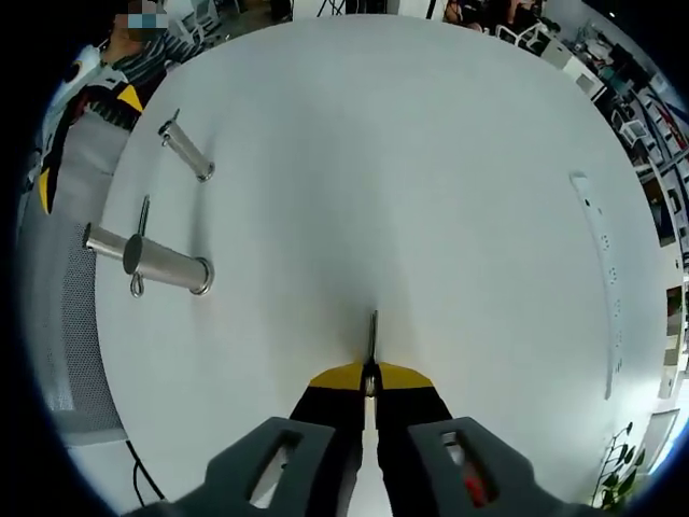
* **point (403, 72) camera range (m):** 0.180
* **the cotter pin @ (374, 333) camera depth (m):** 0.124
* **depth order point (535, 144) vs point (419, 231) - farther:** point (535, 144)
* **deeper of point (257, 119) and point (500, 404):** point (257, 119)
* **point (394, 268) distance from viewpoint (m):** 0.134
